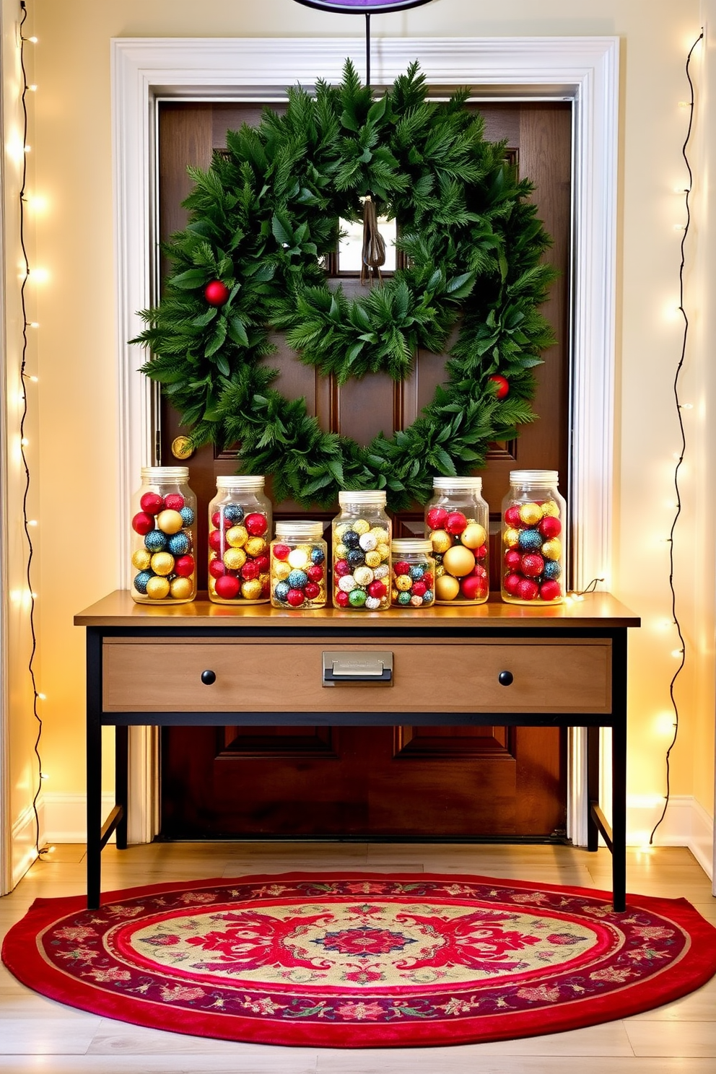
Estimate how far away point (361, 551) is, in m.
2.488
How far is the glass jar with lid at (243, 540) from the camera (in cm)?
257.6
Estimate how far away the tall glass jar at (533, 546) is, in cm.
258.6
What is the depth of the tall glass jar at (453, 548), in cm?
259.2
